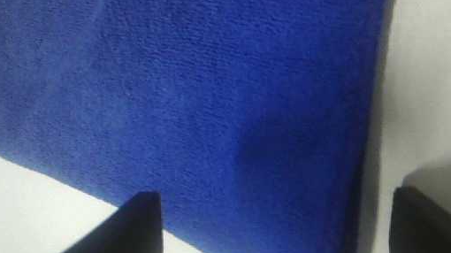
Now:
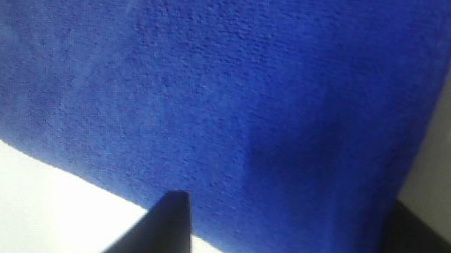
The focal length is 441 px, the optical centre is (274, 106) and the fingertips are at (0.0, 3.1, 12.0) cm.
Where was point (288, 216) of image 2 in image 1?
[239, 204]
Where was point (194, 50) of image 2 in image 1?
[153, 56]
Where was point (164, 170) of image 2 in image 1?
[130, 168]
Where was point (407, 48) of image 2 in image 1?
[338, 47]
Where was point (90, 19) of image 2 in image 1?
[60, 30]
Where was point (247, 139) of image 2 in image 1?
[203, 136]
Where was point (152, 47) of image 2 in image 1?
[115, 53]
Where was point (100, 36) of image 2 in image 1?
[69, 45]
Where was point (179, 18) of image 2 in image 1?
[137, 26]
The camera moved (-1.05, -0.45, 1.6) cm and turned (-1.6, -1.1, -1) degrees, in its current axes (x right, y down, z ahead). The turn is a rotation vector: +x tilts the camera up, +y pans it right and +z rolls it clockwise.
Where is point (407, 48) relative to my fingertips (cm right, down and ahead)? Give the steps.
Match in image 1: (338, 47)
Lens distortion: small
Corrected for the turn = (338, 47) rotated by (1.6, 1.1, 1) degrees = (348, 35)
Shift in x = 348 − 407 = -59 px
Pixels from centre = 348 − 274 = 74 px
Depth = (focal length × move right − pixels from centre × move ahead) ÷ shift = (441 × (-1.05) − 74 × 1.6) ÷ (-59) = (-463.05 − 118.4) ÷ (-59) = -581.45 ÷ (-59) = 9.9 cm
Right of the camera = (x − centre x) × depth ÷ focal length = (407 − 274) × 9.9 ÷ 441 = 3.0 cm
Down from the camera = (y − centre y) × depth ÷ focal length = (48 − 106) × 9.9 ÷ 441 = -1.3 cm
Offset = (right, down, depth) − fingertips = (3.0, -1.3, 9.9) − (0.0, 3.1, 12.0) = (3.0, -4.4, -2.1) cm
If I closed now, would that point be between the fingertips? no
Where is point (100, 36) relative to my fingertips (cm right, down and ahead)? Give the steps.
Match in image 1: (69, 45)
Lens distortion: too large to triangulate
Depth ≈ 16.0 cm
Right of the camera = (x − centre x) × depth ÷ focal length = (100 − 274) × 16.0 ÷ 441 = -6.3 cm
Down from the camera = (y − centre y) × depth ÷ focal length = (36 − 106) × 16.0 ÷ 441 = -2.5 cm
Offset = (right, down, depth) − fingertips = (-6.3, -2.5, 16.0) − (0.0, 3.1, 12.0) = (-6.3, -5.6, 4.0) cm
If I closed now, would that point be between the fingertips? no
